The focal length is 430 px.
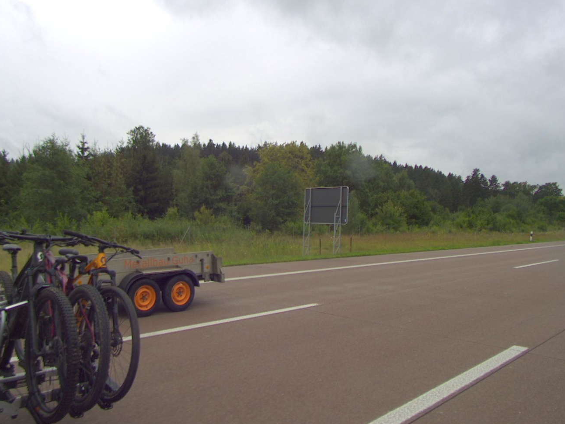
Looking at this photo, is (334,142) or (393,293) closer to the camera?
(393,293)

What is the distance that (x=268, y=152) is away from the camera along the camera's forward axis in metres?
57.3

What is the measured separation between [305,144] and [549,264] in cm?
4399

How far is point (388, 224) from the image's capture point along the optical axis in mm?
57446

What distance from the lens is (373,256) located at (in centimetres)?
2066

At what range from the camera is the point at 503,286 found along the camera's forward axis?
36.4ft

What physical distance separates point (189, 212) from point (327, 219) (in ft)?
70.4

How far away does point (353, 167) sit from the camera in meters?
64.5

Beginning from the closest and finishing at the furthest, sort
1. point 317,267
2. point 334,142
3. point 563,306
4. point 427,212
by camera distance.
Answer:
point 563,306 < point 317,267 < point 334,142 < point 427,212

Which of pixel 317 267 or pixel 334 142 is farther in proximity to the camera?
pixel 334 142

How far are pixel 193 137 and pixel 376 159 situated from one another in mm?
27899

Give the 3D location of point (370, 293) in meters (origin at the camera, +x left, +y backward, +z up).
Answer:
(-1.89, -9.67, -1.70)

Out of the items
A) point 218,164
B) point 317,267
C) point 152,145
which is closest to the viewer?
point 317,267

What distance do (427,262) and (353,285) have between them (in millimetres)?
7771

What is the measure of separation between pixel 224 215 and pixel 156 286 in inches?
1276

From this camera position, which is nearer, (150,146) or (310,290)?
(310,290)

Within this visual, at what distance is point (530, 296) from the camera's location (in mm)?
9687

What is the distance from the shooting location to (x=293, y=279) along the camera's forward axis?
11.9 m

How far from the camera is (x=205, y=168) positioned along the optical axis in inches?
1774

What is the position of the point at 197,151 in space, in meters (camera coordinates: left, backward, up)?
(11.00, -55.50, 7.61)

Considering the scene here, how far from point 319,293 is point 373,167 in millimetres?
59970

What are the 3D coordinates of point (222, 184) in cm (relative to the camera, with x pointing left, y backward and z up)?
(668, -4779, 302)

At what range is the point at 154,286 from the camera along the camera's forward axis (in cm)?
693
